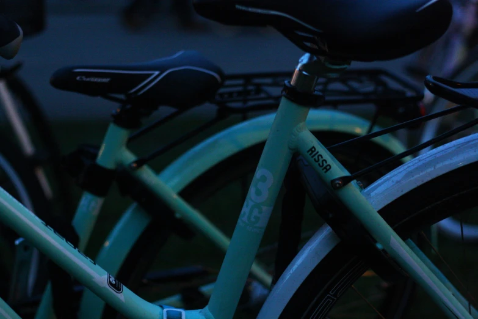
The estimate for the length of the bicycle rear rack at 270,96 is 0.4 metres.
